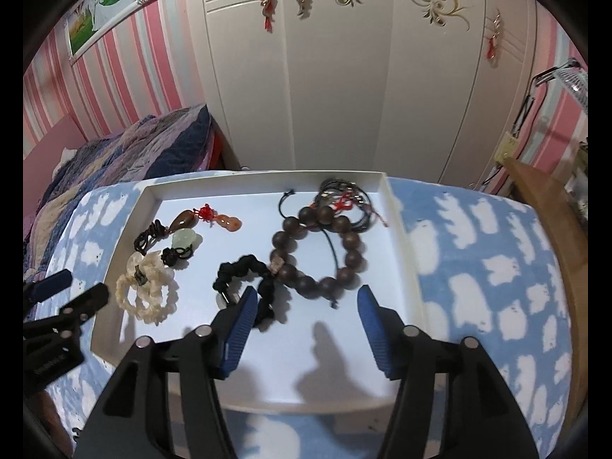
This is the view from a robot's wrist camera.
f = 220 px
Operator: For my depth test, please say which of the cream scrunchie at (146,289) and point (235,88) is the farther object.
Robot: point (235,88)
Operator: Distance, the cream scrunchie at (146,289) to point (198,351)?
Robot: 7.0 inches
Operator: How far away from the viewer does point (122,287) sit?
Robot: 7.0 inches
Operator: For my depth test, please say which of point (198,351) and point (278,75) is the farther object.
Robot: point (278,75)
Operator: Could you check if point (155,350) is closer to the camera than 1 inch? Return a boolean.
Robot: false
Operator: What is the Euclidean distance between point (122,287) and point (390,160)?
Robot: 44.7 inches
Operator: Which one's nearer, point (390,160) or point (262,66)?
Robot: point (262,66)
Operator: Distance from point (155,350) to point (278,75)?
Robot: 37.1 inches
